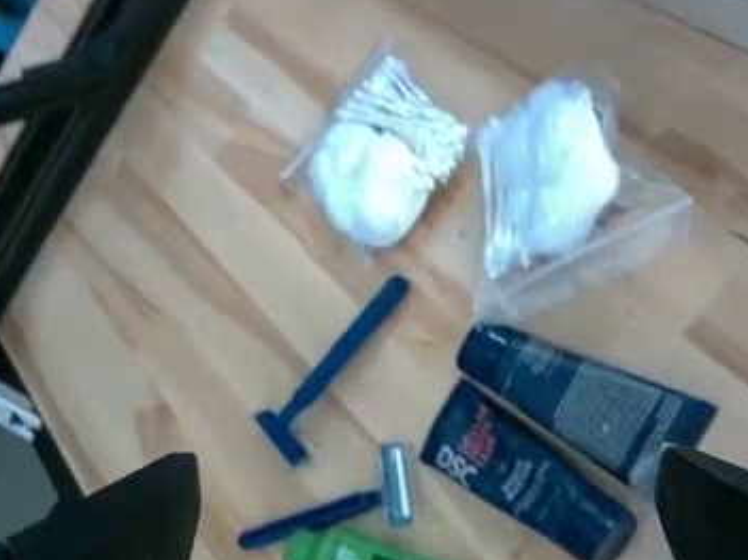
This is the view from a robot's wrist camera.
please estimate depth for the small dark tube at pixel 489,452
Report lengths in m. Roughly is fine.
0.31 meters
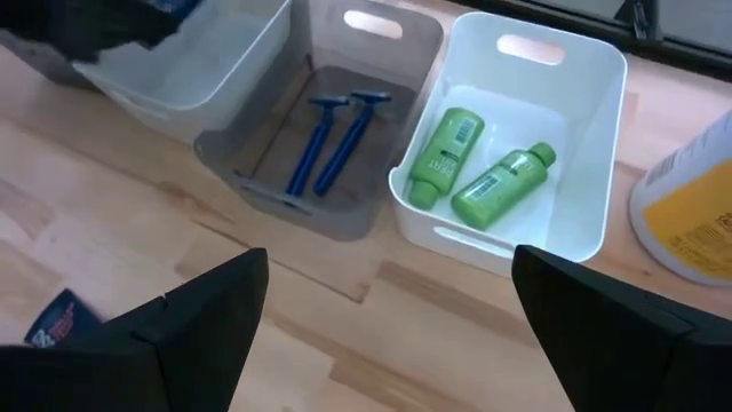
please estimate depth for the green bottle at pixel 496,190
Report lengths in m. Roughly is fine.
0.30 meters
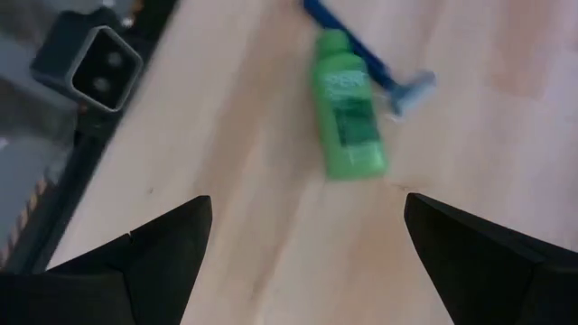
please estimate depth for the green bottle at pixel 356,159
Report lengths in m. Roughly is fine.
0.17 meters
